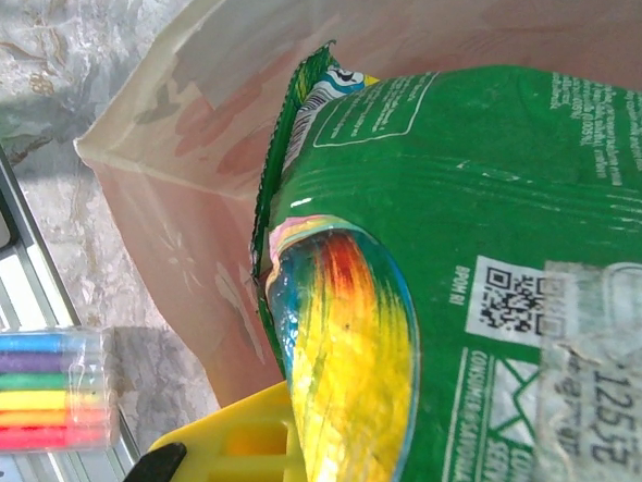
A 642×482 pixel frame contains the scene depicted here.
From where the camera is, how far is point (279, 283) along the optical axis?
0.07 metres

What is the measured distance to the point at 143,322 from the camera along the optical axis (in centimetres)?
35.1

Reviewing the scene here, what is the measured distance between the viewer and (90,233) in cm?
35.2

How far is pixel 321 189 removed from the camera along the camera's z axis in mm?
74

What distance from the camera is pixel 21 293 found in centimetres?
35.3

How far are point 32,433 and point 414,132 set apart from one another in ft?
1.30

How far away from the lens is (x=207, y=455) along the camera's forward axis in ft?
0.20

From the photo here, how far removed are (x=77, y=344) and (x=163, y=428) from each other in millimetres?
98

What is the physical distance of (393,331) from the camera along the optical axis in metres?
0.06

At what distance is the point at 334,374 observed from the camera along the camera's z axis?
56 mm

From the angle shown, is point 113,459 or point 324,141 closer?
point 324,141

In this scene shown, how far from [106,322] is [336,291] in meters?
0.35

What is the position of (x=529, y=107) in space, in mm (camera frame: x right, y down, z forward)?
(37, -24, 76)

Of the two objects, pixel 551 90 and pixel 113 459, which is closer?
pixel 551 90

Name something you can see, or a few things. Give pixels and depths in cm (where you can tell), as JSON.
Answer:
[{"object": "bag", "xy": [170, 180]}, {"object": "green snack packet", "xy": [474, 180], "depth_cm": 6.6}]

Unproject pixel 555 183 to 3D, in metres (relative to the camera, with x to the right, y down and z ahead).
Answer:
(0.036, -0.009, 0.065)

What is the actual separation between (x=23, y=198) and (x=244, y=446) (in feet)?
1.25
